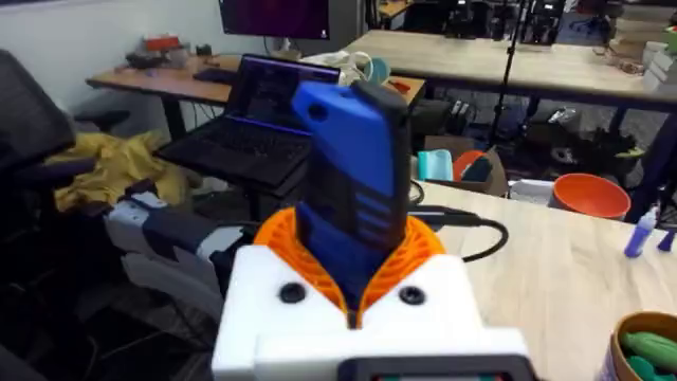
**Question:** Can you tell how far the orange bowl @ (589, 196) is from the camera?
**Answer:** It's roughly 91.6 cm from the lens.

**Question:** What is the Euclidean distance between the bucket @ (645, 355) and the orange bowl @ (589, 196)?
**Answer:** Roughly 53.6 cm.

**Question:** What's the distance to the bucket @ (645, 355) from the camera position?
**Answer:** That's 46.1 cm.

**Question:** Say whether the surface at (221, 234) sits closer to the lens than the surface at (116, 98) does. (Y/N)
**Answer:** Y

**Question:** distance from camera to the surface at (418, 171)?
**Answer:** Approximately 101.9 cm.

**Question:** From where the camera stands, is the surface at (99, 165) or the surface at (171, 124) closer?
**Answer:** Going with the surface at (99, 165).

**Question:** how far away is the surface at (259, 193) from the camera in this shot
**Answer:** Estimated at 81.1 cm.

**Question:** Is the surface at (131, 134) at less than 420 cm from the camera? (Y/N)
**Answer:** Y

